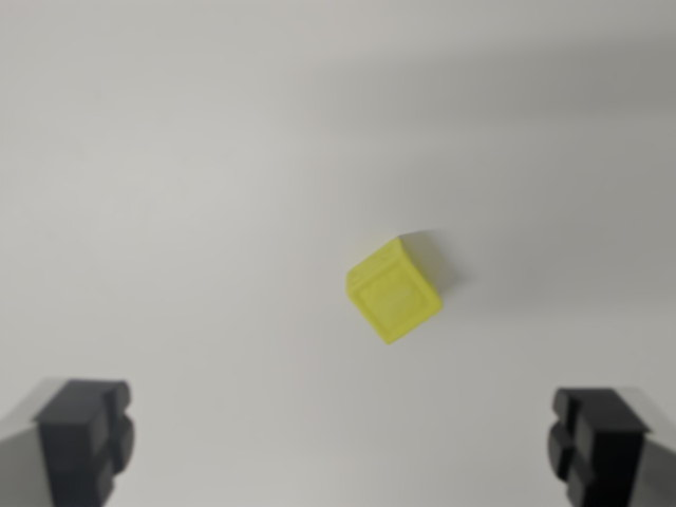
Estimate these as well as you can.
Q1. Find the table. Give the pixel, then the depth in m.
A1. (211, 137), 0.42 meters

